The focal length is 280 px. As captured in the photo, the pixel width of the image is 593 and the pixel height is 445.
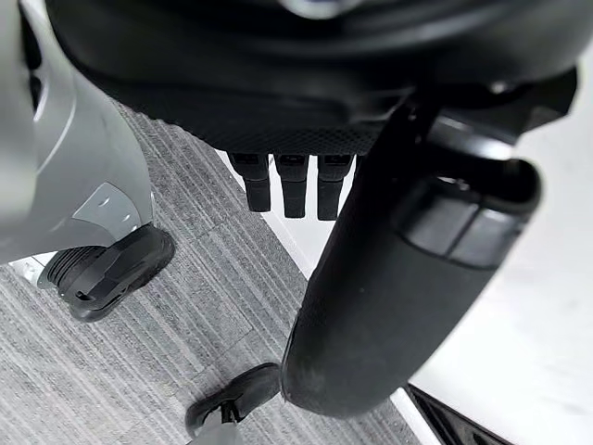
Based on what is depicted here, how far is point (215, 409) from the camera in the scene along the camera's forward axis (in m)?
0.517

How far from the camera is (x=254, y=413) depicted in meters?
0.558

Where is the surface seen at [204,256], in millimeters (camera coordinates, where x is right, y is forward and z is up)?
(-211, 553, -41)

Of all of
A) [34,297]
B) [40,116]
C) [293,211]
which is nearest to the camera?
[40,116]

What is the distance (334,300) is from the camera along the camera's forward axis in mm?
54

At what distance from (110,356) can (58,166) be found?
0.537m

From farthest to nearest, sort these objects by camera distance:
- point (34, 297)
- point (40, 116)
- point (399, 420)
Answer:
point (399, 420) > point (34, 297) > point (40, 116)

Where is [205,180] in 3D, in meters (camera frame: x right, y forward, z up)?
(-0.213, 0.563, 0.113)

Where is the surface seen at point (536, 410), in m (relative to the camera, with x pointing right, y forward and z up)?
(0.193, 0.234, -0.149)

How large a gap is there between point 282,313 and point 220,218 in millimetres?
239

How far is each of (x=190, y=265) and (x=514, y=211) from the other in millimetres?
573

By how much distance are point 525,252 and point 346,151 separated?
13.7 cm

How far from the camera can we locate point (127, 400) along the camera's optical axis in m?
0.504

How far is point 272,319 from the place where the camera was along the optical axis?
0.585 metres

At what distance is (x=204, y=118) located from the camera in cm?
6.1

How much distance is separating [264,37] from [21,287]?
665 mm

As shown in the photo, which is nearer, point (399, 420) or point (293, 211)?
point (293, 211)

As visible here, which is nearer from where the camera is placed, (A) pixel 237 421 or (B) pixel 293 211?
(B) pixel 293 211

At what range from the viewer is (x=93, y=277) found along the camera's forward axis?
0.688 feet

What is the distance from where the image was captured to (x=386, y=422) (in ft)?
2.137

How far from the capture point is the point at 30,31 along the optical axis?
3.10 inches

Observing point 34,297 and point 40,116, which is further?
point 34,297

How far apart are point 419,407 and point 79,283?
578mm
